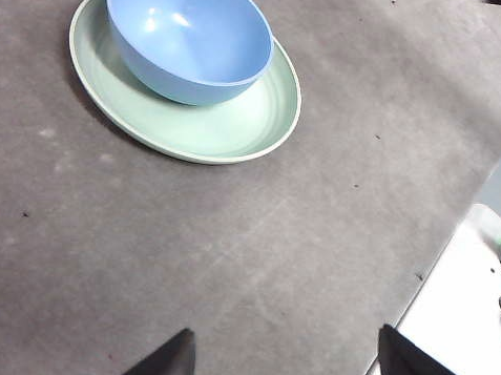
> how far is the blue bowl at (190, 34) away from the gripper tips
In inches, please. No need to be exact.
16
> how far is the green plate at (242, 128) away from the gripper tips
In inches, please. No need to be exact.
13
